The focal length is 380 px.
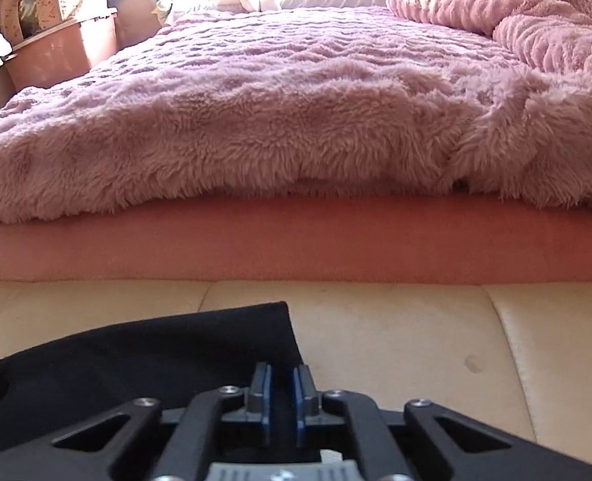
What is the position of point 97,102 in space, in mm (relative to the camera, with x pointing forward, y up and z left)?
(347, 149, 205)

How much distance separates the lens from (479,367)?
0.184 m

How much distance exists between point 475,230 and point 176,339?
0.737 feet

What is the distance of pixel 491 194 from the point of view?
0.292 meters

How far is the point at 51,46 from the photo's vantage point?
4.529ft

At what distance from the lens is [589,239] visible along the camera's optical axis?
24.9cm

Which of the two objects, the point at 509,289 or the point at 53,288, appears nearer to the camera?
the point at 509,289

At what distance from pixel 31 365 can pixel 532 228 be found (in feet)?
1.153

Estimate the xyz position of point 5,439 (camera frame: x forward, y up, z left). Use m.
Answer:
(0.131, -0.094, 0.144)

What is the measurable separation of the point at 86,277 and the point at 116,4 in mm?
2005

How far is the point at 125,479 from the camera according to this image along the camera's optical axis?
5.6 cm

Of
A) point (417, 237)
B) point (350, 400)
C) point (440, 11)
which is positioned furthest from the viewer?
point (440, 11)

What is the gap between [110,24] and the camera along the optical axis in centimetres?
159.7

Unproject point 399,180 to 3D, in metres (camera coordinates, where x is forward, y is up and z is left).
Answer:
(0.291, 0.047, -0.080)

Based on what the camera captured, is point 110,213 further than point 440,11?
No

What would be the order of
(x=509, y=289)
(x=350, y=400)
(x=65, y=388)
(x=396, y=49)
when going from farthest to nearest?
(x=396, y=49) → (x=509, y=289) → (x=65, y=388) → (x=350, y=400)

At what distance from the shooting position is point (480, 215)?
28.0 centimetres

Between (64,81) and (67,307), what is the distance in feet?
5.877

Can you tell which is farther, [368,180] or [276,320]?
[368,180]

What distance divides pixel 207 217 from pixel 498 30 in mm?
966

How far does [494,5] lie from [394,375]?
3.616 feet

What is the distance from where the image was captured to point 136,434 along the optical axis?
2.62 inches

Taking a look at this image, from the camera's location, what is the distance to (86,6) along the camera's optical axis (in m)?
1.373
